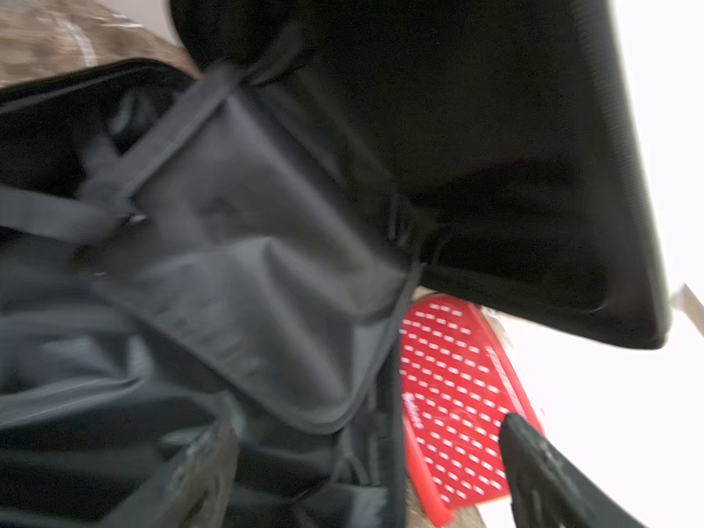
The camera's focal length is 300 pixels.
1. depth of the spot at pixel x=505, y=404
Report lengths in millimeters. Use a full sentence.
From where the picture was taken, the spot at pixel x=505, y=404 is about 348 millimeters away.
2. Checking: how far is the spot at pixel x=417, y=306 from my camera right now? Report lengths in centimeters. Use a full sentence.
The camera is separated from the spot at pixel x=417, y=306 by 42.4 centimeters.
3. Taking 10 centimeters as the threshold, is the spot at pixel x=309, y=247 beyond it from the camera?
Yes.
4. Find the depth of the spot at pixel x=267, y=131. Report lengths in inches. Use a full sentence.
Measured from the camera, the spot at pixel x=267, y=131 is 9.5 inches away.
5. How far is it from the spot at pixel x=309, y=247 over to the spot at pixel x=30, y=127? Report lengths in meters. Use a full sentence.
The distance from the spot at pixel x=309, y=247 to the spot at pixel x=30, y=127 is 0.185 meters.
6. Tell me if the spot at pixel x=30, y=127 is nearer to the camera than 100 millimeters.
No.
